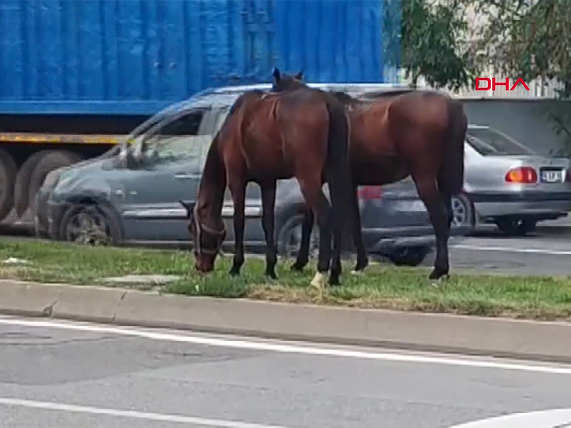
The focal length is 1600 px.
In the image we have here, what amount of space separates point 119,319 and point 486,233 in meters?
10.5

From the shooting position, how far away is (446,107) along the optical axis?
12994 millimetres

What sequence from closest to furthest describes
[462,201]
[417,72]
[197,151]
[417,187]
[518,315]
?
1. [518,315]
2. [417,187]
3. [197,151]
4. [462,201]
5. [417,72]

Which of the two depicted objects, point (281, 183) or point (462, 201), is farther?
point (462, 201)

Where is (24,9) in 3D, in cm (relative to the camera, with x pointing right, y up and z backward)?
(-319, 250, -1946)

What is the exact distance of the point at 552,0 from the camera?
24.1m

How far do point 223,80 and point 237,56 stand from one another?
32 cm

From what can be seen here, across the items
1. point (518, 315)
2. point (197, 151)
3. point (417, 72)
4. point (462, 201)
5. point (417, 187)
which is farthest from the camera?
point (417, 72)

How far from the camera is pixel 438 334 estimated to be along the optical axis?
10.7 m

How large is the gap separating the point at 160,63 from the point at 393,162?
231 inches

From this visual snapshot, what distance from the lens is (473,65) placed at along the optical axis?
26.2 metres

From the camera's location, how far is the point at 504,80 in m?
26.6

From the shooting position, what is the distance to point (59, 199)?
662 inches

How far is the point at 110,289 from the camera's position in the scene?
12.2 meters

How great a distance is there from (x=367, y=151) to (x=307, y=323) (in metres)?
2.50

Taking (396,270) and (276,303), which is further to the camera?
(396,270)

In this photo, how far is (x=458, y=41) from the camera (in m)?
26.5

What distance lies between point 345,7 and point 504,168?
11.4 feet

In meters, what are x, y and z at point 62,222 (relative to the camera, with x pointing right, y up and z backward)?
(-2.36, -0.09, -16.87)

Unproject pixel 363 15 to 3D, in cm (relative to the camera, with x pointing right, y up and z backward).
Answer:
(89, 227, -1830)

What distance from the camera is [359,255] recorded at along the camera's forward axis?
13.4 meters

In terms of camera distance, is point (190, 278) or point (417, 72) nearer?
point (190, 278)

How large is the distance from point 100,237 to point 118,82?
2.70 m
